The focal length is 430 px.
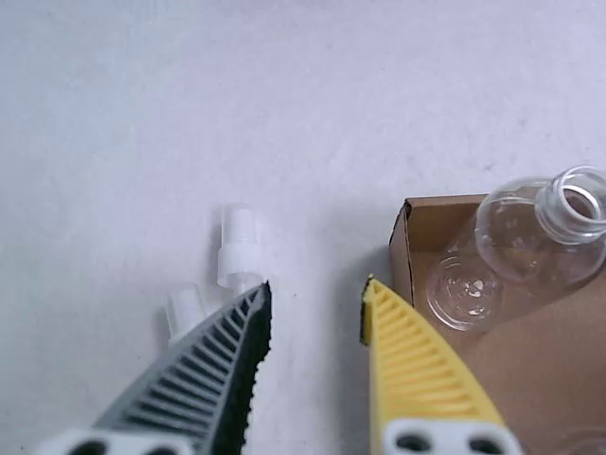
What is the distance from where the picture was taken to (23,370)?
0.683ft

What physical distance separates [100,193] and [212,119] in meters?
0.077

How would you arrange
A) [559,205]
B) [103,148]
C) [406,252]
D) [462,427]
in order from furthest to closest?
[103,148]
[406,252]
[559,205]
[462,427]

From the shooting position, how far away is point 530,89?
26.1 centimetres

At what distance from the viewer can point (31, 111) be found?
0.271 m

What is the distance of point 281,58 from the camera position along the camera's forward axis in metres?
0.278

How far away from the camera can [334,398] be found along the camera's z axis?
0.661 feet

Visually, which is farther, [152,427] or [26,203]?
[26,203]

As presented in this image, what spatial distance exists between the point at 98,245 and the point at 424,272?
17.2 cm

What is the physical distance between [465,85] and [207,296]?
0.646ft

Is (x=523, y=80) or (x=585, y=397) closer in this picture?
(x=585, y=397)

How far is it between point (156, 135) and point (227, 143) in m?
0.044

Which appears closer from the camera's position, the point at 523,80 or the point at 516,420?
the point at 516,420

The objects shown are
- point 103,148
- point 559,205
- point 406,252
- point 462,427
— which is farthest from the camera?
point 103,148

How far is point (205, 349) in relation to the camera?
102 mm

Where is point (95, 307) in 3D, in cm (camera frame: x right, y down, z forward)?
(-10.0, 4.3, 21.9)

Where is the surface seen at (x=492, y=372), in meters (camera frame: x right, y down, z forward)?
(0.091, 0.068, 0.196)

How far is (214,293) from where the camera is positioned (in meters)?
0.221

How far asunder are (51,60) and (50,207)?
0.366ft

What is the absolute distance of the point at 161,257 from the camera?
0.229 meters

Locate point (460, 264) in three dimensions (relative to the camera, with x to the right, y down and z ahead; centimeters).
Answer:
(7.5, 1.9, 19.3)

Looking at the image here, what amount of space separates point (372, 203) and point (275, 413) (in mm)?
118

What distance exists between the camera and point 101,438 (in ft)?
0.252
